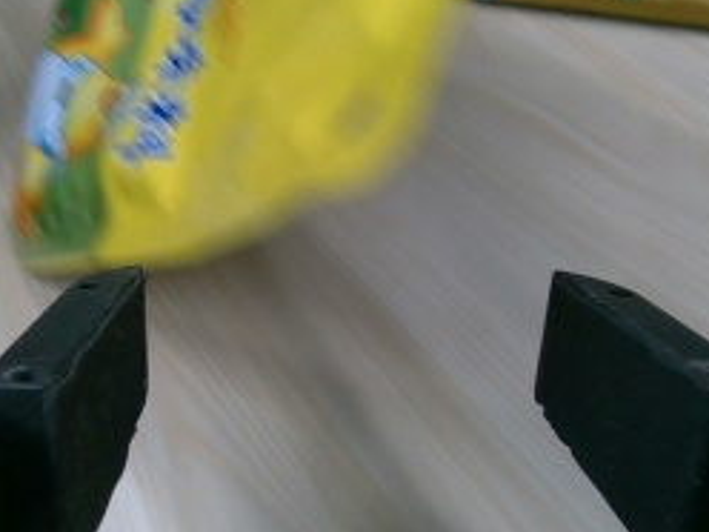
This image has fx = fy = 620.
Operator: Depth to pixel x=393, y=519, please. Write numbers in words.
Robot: sixteen centimetres
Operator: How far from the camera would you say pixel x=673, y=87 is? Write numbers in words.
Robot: twenty-two centimetres
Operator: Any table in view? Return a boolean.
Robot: true
